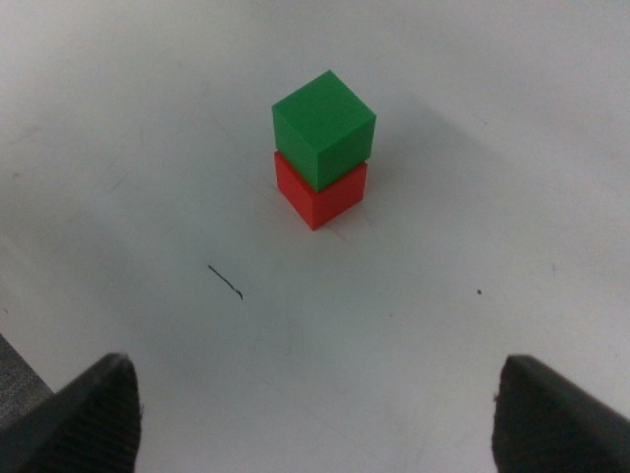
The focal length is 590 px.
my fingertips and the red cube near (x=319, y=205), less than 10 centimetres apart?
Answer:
no
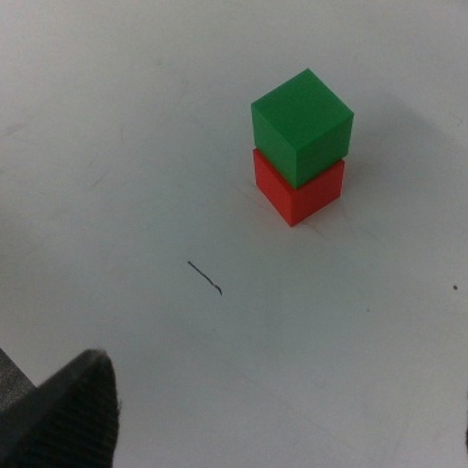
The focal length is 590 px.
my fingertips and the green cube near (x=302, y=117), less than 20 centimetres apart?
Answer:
no
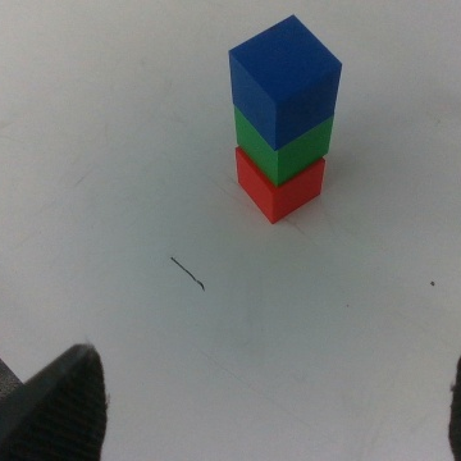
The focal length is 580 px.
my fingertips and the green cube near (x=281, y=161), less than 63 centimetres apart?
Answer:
yes
